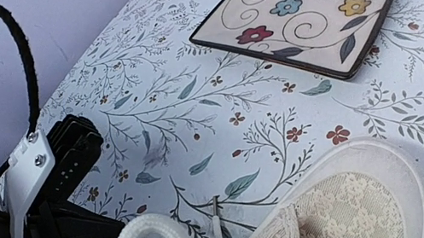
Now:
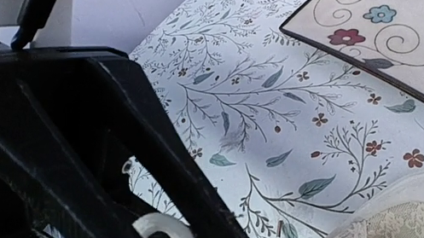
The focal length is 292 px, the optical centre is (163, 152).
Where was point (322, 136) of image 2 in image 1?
[241, 134]
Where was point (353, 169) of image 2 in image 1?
[277, 159]
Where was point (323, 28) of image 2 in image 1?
[232, 31]
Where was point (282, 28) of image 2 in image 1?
[192, 39]
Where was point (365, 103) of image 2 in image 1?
[280, 93]
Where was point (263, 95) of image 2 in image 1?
[179, 106]
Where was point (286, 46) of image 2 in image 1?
[198, 56]
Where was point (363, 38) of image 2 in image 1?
[271, 32]
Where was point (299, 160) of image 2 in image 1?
[222, 162]
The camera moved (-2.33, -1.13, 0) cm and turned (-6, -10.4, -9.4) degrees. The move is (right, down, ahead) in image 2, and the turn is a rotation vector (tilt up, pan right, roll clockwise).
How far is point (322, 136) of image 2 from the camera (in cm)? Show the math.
In image 1: (241, 134)
Lens distortion: too large to triangulate
Depth by eye ≈ 22.2 cm
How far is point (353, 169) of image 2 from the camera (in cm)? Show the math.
In image 1: (277, 159)
Lens distortion: too large to triangulate
Depth by eye ≈ 19.0 cm
